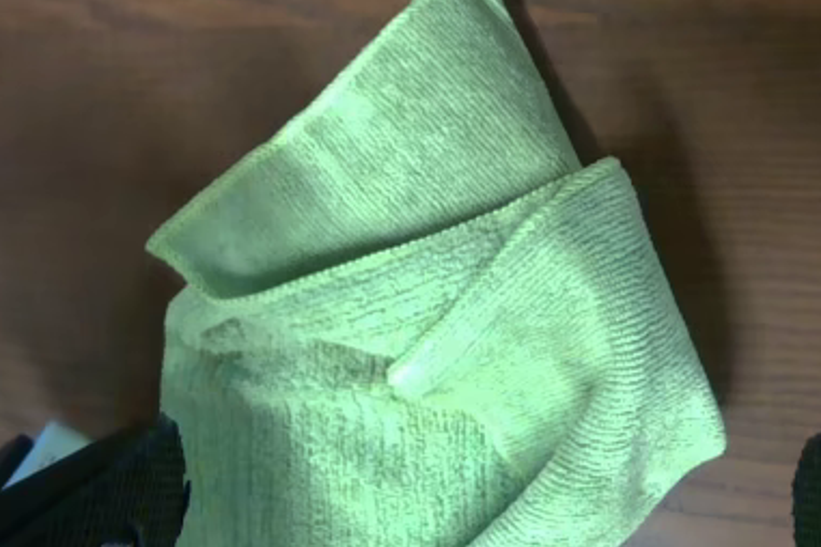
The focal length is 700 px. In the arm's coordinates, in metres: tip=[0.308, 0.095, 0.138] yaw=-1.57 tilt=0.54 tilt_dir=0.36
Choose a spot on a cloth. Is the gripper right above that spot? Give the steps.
Cloth: pixel (438, 401)
Going straight down, the gripper lands at: (577, 357)
Error right in the picture ≈ -0.047 m
Error up in the picture ≈ -0.016 m
Picture right, in the arm's axes = (cos(yaw), sin(yaw)) = (cos(-1.57), sin(-1.57)) = (0.001, -1.000)
Picture up, in the arm's axes = (-sin(yaw), cos(yaw)) = (1.000, 0.001)
Move = error right × picture right + error up × picture up = -0.047 × (0.001, -1.000) + (-0.016) × (1.000, 0.001) = (-0.016, 0.047) m
Goal = tip + move = (0.308, 0.095) + (-0.016, 0.047) = (0.292, 0.142) m
Distance to move = √((-0.016)² + 0.047²) = 0.050 m
Lined up (within 0.02 m)? 0.050 ≥ 0.02, so no
